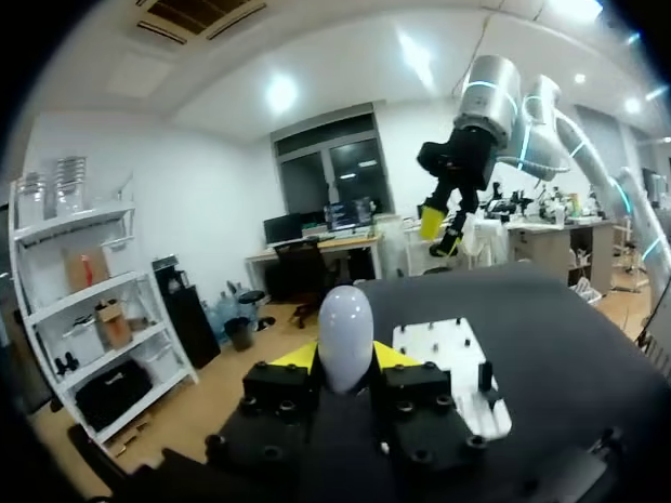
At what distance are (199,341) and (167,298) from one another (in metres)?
0.494

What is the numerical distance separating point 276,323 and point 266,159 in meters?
2.493

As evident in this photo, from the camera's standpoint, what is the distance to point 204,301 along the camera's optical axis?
2.101 meters

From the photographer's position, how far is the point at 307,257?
204.4cm

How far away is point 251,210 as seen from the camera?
301.9cm

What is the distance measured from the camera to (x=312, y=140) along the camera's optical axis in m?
3.148

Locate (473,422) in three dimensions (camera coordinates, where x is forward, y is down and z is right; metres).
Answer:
(0.173, 0.201, 0.161)

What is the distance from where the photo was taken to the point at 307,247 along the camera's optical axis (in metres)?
2.011

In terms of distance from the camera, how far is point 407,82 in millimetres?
2042

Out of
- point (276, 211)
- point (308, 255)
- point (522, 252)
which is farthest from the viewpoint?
point (276, 211)

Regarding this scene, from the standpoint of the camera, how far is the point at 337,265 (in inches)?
91.56

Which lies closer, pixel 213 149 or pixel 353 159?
pixel 213 149

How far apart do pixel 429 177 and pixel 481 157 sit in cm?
272.5

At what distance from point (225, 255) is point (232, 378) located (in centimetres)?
149.8

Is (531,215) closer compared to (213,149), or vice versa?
(531,215)

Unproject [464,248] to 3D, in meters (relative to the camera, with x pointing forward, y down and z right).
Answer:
(1.173, -0.023, 0.750)

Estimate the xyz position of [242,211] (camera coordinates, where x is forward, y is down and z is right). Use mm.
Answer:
(2862, -543, -1247)

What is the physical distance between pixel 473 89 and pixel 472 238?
1.117 m

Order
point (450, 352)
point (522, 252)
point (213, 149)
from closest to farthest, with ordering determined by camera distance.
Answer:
point (450, 352)
point (522, 252)
point (213, 149)

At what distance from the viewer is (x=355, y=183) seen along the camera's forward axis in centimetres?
311.4

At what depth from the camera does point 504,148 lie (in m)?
0.252

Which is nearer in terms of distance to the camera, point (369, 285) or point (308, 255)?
point (369, 285)

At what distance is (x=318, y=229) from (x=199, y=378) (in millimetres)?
2341
